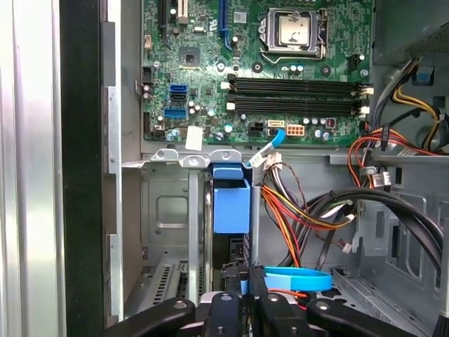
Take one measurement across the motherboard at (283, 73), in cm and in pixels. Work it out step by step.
Real size ≈ 24.6 cm
Edges: (142, 73), (369, 73)
Size in pixels = 369 − 142 = 227 px
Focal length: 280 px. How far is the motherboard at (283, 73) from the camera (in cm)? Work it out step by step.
Distance = focal length × real size / size in pixels = 280 × 24.6 / 227 = 30.3 cm
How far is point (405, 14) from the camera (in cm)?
26.6
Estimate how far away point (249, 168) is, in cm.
16.2
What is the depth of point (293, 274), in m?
0.18
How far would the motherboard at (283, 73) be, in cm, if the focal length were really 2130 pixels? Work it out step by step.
Distance = focal length × real size / size in pixels = 2130 × 24.6 / 227 = 230.8 cm
